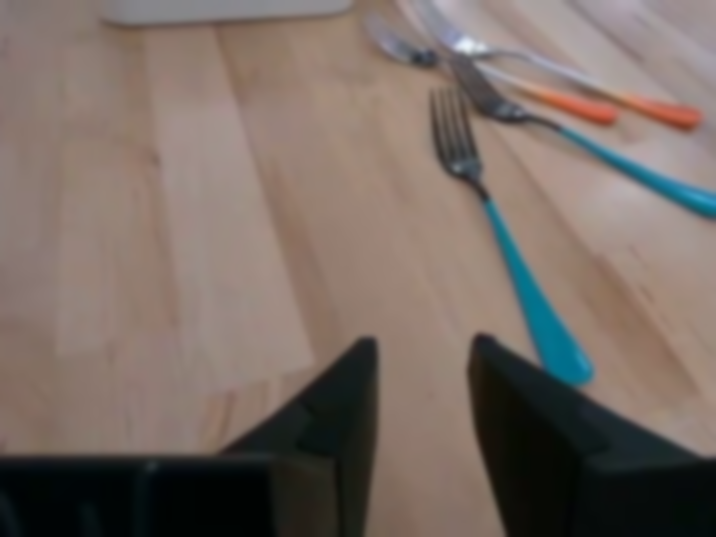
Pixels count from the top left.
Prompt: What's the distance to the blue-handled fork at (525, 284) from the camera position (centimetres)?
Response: 21.0 cm

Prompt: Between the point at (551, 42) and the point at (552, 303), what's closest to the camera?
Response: the point at (552, 303)

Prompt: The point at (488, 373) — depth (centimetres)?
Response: 8.9 cm

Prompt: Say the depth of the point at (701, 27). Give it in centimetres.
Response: 37.0 cm

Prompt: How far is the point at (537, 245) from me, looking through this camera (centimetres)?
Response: 22.6 cm

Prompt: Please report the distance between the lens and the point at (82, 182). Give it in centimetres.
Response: 24.5 cm

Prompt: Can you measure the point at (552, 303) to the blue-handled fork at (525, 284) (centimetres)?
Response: 1.4 cm

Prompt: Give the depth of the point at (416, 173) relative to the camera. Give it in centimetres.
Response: 25.4 cm

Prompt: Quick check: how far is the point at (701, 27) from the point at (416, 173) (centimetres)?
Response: 30.5 cm

